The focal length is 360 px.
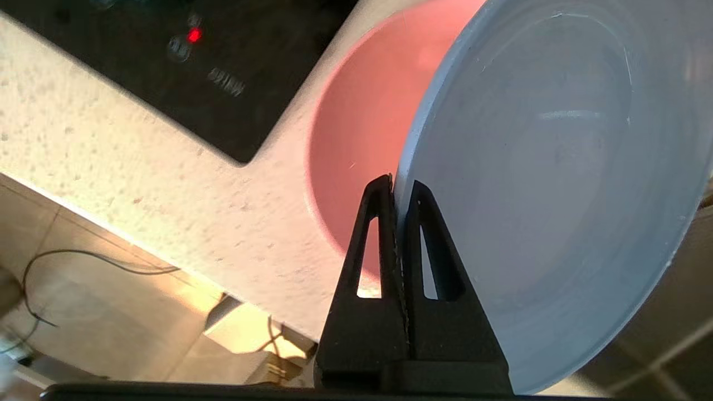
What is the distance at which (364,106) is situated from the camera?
9.27 inches

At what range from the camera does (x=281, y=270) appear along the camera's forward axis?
11.57 inches

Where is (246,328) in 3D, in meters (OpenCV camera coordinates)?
(-0.333, 0.372, 1.081)

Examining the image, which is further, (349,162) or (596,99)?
(349,162)

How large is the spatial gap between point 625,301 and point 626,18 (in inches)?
5.95

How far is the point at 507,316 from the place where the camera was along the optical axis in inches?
7.82

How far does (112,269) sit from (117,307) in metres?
0.13

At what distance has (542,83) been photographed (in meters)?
0.16

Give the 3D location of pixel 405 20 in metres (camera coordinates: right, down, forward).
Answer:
(0.027, -0.104, 0.203)

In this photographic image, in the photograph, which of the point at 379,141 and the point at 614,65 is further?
the point at 379,141

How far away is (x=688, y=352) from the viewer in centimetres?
63.6

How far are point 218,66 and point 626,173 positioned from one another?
0.25 metres

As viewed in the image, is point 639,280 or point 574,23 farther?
point 639,280

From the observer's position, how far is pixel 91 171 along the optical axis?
25.2 cm

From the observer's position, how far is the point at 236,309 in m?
1.04

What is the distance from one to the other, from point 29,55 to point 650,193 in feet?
1.25

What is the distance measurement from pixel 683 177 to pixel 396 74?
172 millimetres

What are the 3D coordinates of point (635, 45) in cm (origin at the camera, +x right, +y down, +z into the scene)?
(13.4, -7.7, 17.2)

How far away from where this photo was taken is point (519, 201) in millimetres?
186

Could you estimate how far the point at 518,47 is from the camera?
15.0 cm

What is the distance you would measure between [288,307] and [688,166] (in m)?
0.29
